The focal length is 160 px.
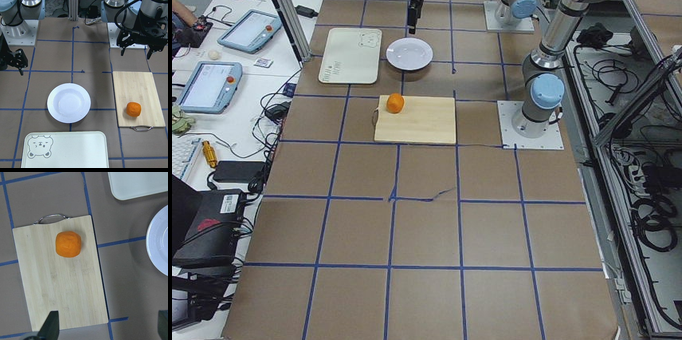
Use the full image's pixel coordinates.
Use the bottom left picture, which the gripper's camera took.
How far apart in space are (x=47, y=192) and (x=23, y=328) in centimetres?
43.6

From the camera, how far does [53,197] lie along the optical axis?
0.495 metres

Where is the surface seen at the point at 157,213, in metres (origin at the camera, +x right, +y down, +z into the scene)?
(0.205, -0.117, 0.439)

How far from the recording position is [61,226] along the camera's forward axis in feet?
1.608

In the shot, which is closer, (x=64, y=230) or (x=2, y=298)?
(x=64, y=230)

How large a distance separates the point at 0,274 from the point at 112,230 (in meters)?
0.378

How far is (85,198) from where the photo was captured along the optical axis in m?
0.486

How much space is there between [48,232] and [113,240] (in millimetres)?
198

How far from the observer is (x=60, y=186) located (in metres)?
0.491

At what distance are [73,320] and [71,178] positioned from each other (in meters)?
0.430

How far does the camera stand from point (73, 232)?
0.452 meters

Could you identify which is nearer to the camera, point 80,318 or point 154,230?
point 154,230

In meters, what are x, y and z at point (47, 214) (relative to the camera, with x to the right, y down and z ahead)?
(-0.109, -0.125, 0.501)

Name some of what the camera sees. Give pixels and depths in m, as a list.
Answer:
- orange (68,244): 0.417 m

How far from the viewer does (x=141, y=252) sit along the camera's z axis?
1.588 ft

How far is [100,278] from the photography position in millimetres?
490

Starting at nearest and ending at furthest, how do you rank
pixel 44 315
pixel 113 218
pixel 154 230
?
pixel 154 230, pixel 113 218, pixel 44 315

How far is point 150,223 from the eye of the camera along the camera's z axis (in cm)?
44.5
